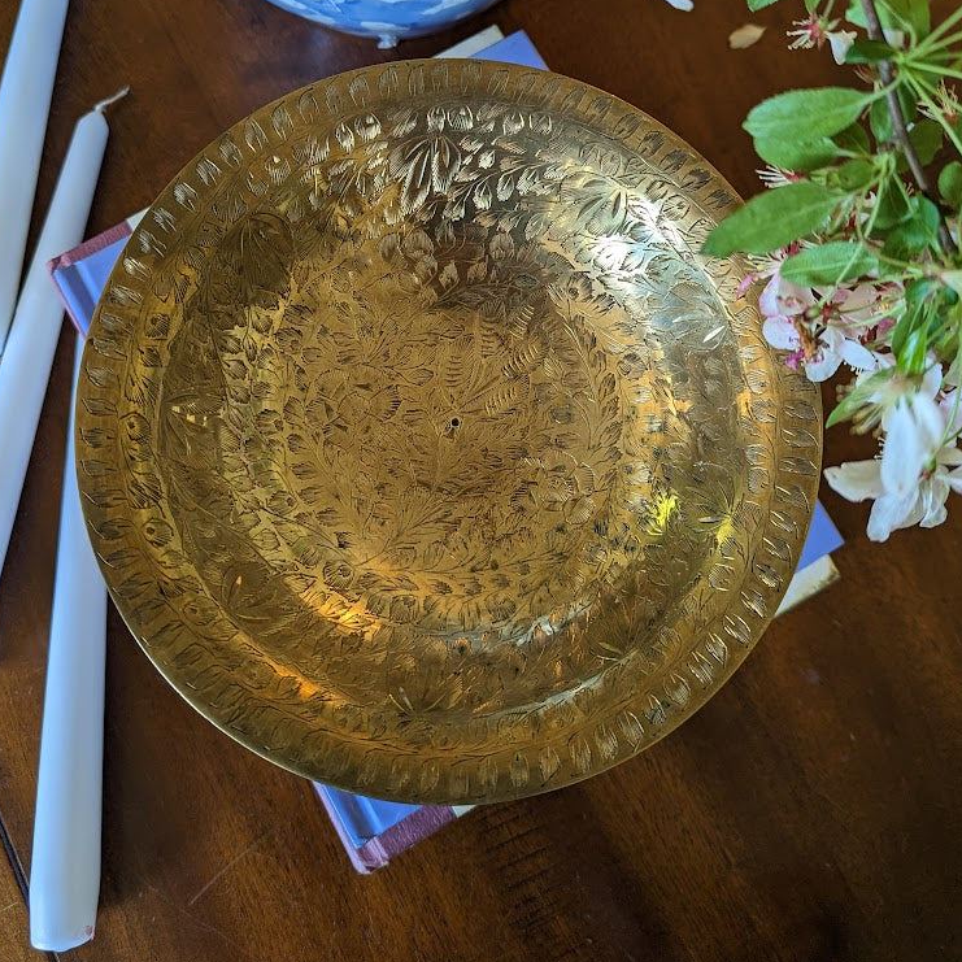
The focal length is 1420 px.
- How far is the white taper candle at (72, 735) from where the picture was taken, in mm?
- 505 millimeters
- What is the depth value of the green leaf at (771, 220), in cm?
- 34.3 centimeters
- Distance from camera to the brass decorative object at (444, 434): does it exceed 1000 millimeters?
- no
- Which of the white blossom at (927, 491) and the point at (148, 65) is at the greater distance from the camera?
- the point at (148, 65)
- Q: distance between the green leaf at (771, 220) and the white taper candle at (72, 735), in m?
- 0.319 meters
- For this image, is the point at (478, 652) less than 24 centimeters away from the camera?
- no
